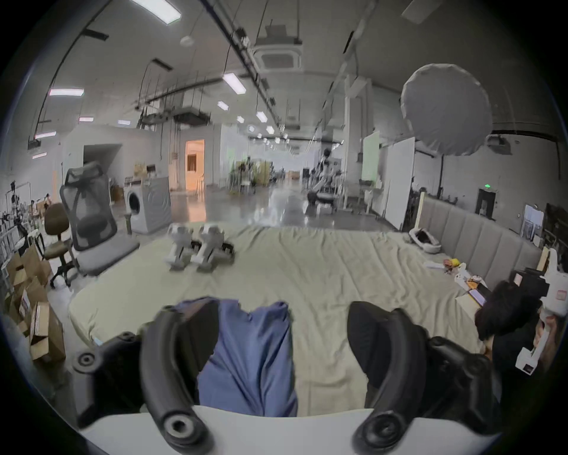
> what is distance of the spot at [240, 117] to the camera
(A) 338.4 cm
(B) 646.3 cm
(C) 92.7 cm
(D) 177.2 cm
(B) 646.3 cm
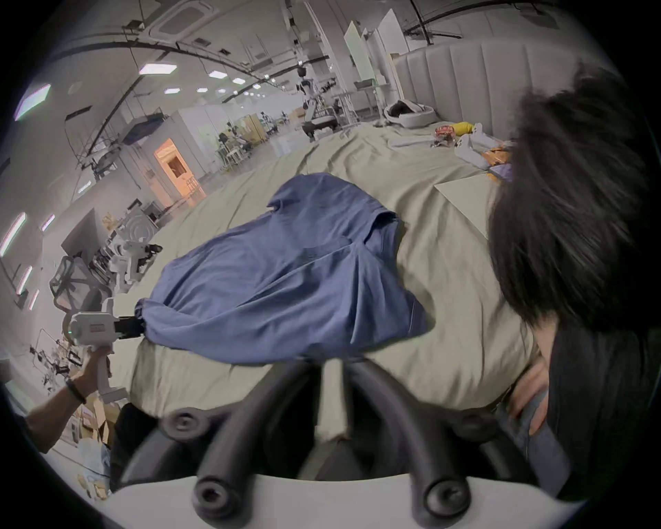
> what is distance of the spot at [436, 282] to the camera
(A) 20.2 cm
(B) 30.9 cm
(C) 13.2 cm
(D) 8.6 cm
(A) 20.2 cm
